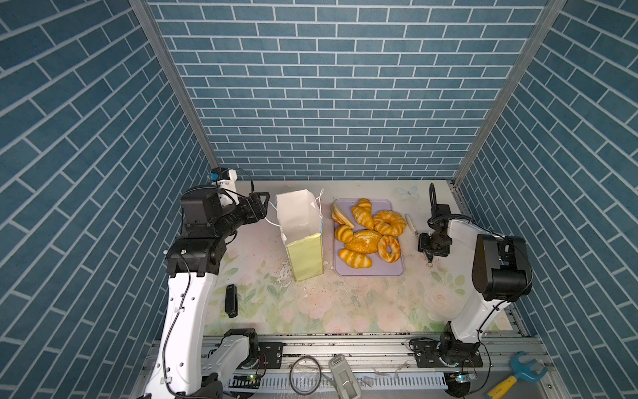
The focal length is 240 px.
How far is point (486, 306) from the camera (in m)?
0.55
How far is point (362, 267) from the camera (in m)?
0.92
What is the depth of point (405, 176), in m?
1.27
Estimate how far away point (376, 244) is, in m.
0.95
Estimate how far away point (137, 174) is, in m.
0.72
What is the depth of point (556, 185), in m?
0.72
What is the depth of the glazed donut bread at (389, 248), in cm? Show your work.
Actual span ≈ 10.6 cm
Endpoints: (383, 236), (395, 261)
Apparent span = √((395 − 383)² + (261 − 236)²) = 28 px
Depth = focal length × actual span ÷ apparent span = 240 × 10.6 ÷ 28 = 90.9 cm
